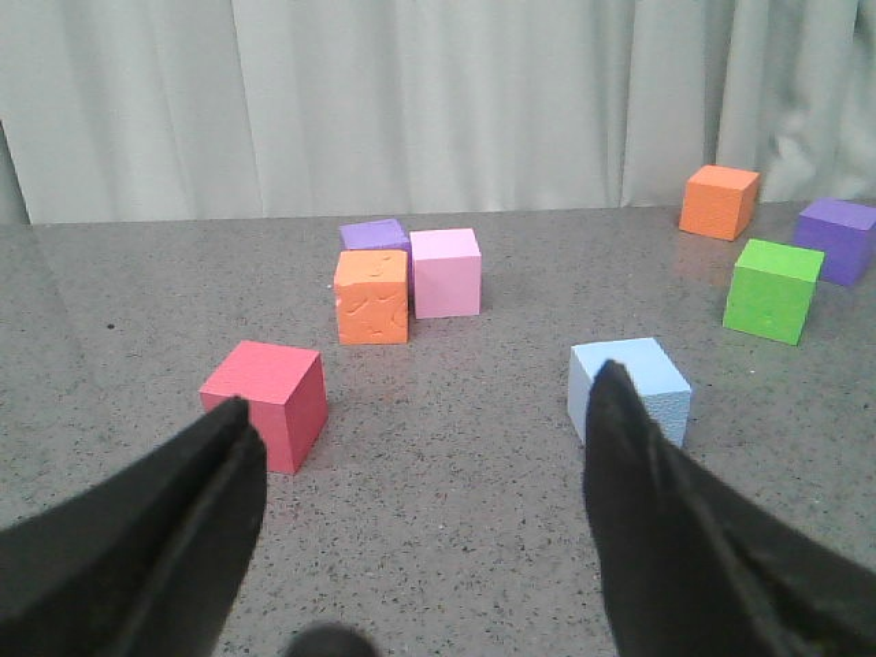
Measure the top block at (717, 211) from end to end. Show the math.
Real span ≈ 8.0 cm
Edge pixels: (713, 236), (725, 167)
Span in the image = √((725 − 713)² + (236 − 167)²) = 70 px
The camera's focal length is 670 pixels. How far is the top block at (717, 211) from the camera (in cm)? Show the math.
Distance from the camera = focal length × real span / span in the image = 670 × 8.0 / 70 = 76.6 cm
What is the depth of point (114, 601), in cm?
6.9
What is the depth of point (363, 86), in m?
0.764
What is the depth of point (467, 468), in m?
0.451
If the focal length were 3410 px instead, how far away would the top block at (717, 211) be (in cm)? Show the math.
Distance from the camera = focal length × real span / span in the image = 3410 × 8.0 / 70 = 389.7 cm
